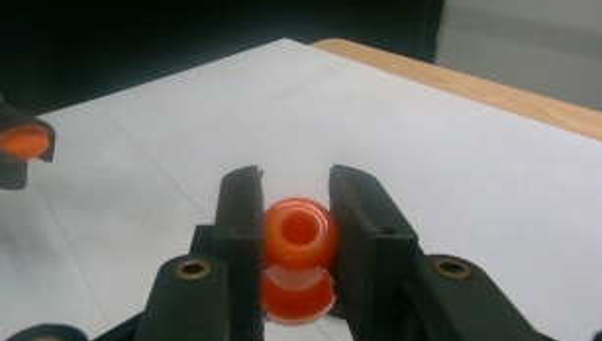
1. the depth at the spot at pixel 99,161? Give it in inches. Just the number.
14.9
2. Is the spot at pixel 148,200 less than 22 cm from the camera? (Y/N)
N.
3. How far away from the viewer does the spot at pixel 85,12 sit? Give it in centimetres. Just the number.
63.1
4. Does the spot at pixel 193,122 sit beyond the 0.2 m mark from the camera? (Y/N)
Y.
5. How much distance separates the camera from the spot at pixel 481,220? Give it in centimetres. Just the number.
30.1
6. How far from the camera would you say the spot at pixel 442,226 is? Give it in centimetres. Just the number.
29.7
